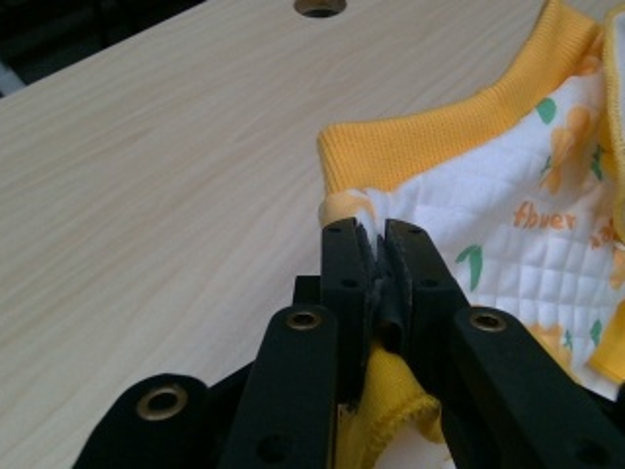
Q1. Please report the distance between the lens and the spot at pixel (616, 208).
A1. Roughly 14.0 cm from the viewpoint.

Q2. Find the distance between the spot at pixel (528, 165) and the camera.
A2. 12.3 cm, roughly.

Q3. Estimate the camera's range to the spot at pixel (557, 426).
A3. Around 4.8 cm.

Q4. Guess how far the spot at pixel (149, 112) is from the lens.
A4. Maybe 31.8 cm.

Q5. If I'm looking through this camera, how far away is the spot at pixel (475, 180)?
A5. Close to 11.8 cm.

